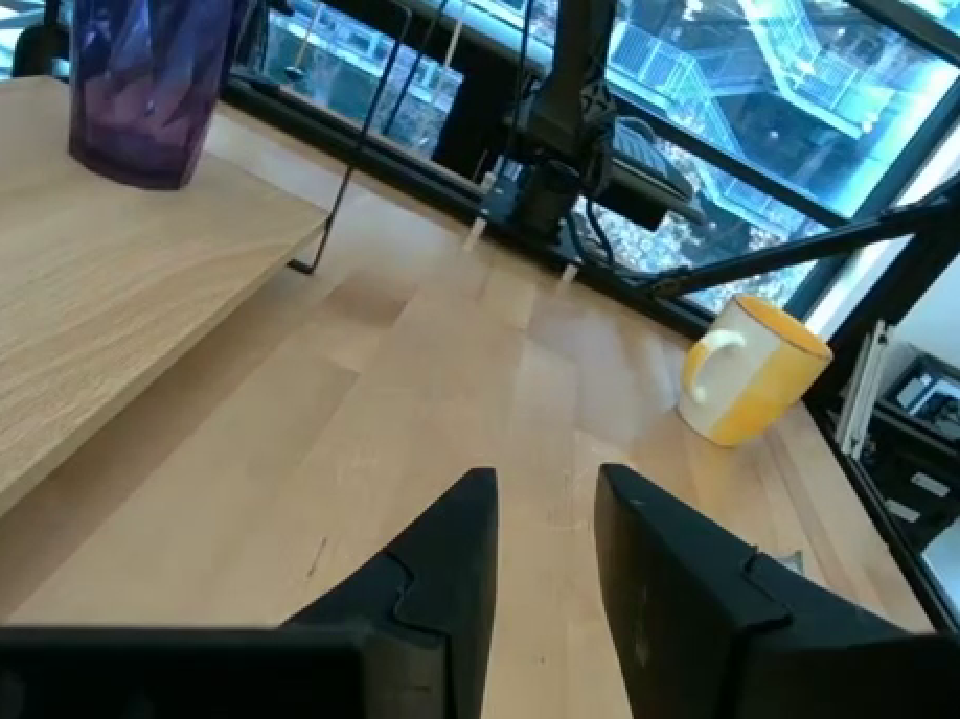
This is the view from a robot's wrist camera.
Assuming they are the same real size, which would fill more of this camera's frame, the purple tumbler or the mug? The purple tumbler.
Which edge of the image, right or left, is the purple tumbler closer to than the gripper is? Left.
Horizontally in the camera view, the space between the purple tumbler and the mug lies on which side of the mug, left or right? Left.
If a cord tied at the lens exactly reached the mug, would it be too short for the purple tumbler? No.
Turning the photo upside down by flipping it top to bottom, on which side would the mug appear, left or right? Right.
